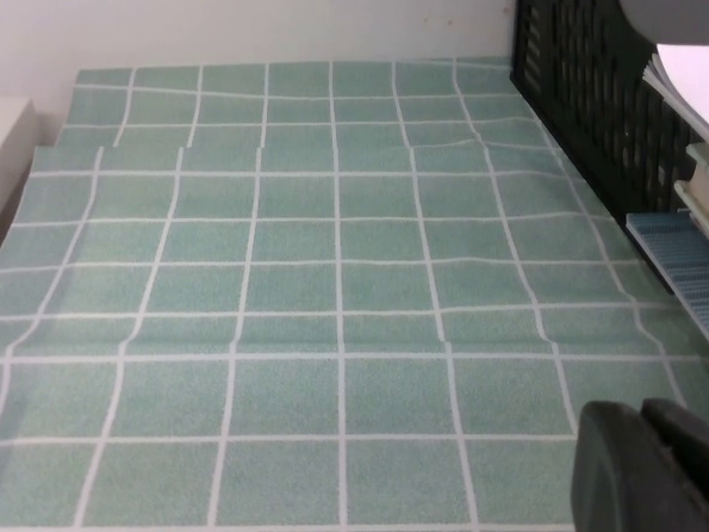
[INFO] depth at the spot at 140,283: 38 centimetres
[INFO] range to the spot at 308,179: 45 centimetres
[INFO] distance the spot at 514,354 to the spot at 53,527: 20 centimetres
